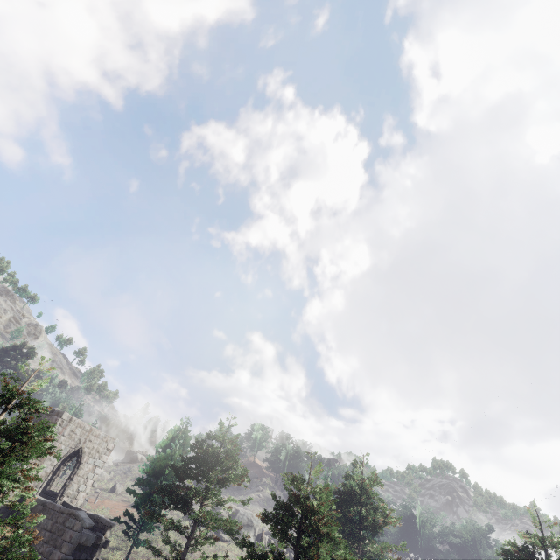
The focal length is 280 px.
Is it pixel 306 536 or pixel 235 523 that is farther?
pixel 235 523

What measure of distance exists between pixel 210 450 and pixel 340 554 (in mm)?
10311

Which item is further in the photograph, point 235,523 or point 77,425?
point 77,425

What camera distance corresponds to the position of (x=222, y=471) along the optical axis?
19.2 m

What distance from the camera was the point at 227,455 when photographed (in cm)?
1869

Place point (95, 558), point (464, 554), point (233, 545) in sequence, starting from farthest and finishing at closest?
point (464, 554), point (233, 545), point (95, 558)

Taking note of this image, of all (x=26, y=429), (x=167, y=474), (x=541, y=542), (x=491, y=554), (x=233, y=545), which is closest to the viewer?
(x=26, y=429)

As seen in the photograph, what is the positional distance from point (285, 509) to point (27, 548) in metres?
9.05

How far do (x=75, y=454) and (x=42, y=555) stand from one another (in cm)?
1005

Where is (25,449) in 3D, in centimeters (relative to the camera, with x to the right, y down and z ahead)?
(-791, 527, 871)

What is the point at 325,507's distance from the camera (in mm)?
11656

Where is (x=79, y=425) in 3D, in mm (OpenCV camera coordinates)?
(-15016, 10894, 20938)

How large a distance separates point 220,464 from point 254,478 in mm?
75204

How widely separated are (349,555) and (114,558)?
24293mm

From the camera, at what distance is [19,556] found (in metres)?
8.31

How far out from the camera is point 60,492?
19750mm

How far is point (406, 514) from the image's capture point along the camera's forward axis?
53156mm

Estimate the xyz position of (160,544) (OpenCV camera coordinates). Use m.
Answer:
(-12.46, 27.62, 29.22)

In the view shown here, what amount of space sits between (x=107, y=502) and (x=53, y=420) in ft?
113

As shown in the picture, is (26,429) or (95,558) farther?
(95,558)

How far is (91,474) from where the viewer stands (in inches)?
850

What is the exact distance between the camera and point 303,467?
246 ft

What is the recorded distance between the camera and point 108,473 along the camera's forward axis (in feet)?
215
